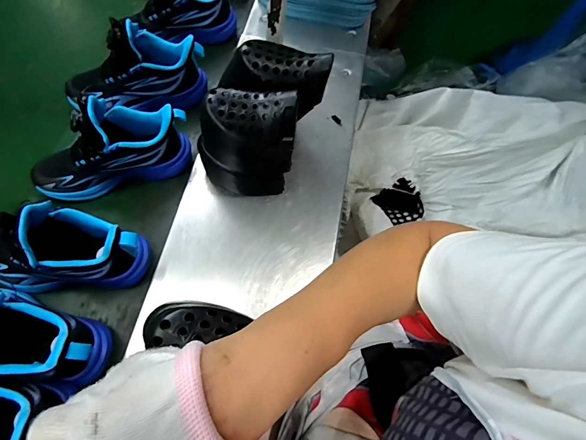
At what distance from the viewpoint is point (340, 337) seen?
230 millimetres

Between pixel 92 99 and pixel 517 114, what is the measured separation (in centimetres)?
92.2

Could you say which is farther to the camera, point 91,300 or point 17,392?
point 91,300

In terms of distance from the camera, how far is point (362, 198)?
750 millimetres

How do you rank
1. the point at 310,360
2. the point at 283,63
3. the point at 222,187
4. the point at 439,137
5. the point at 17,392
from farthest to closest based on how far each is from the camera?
the point at 439,137, the point at 222,187, the point at 283,63, the point at 17,392, the point at 310,360

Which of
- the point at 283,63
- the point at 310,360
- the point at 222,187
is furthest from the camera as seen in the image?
the point at 222,187

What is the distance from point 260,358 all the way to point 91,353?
0.305 m

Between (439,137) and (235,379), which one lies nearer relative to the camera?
(235,379)

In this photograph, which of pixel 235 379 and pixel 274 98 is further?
pixel 274 98

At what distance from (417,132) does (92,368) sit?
2.644 ft

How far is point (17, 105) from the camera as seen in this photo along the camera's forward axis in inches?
24.59

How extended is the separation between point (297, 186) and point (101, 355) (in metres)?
0.351

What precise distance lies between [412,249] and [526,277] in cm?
8.2

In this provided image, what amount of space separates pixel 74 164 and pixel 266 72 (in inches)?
11.72

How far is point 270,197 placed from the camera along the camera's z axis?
0.541 metres

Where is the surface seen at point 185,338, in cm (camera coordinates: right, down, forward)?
(-9.5, 10.3, 30.3)

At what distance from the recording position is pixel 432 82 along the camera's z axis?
1.524m

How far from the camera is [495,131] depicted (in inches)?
35.30

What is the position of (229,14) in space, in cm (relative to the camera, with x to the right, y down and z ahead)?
(-12.8, -40.0, 68.8)

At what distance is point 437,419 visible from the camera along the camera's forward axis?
0.696 ft

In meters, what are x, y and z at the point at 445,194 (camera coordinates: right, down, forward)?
(0.327, -0.057, 0.835)

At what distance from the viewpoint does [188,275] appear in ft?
1.572

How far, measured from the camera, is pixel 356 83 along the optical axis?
66.4 cm
